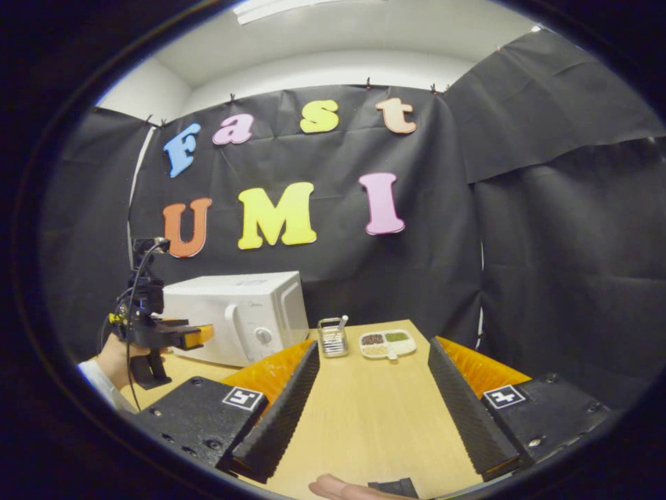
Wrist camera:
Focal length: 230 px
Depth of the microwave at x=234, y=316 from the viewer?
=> Roughly 18.4 in
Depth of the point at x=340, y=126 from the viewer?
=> Roughly 37.4 in
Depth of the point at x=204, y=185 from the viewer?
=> Roughly 36.7 in
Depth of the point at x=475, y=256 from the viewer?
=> Roughly 33.3 in
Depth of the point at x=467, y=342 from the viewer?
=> Roughly 34.3 in
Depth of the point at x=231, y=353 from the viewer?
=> Roughly 19.5 in
